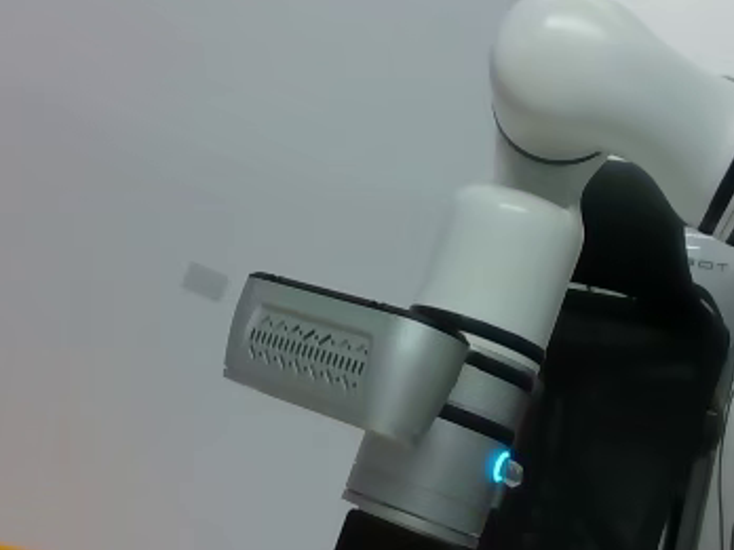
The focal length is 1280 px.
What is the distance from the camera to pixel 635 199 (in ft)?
5.95

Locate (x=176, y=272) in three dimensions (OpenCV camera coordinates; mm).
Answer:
(-132, -2, 880)

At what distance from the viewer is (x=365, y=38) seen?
87.0 cm

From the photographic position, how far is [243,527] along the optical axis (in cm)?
88.6

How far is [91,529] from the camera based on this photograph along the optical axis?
0.89 m

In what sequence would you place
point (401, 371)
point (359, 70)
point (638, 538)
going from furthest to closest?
point (638, 538) → point (359, 70) → point (401, 371)

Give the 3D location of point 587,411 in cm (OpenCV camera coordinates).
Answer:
(32.2, 20.2, 189.3)

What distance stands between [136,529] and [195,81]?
12.37 inches

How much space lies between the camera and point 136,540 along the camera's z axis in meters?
0.89

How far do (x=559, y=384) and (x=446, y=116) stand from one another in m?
1.10

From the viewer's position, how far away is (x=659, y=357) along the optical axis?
187.5 centimetres

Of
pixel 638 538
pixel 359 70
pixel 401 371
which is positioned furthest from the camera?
pixel 638 538

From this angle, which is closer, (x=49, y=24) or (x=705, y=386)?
(x=49, y=24)

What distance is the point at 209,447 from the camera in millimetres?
885

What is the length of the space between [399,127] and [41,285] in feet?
0.89

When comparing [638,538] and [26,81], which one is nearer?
[26,81]

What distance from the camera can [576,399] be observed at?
1.90 m

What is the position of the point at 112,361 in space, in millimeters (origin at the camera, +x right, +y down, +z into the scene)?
(-176, 60, 884)

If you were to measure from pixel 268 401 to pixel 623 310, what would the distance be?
110.4cm

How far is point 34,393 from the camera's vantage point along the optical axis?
886 millimetres

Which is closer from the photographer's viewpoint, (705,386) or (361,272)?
(361,272)

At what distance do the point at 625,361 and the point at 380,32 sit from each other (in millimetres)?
1117

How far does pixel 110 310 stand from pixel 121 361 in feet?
0.12
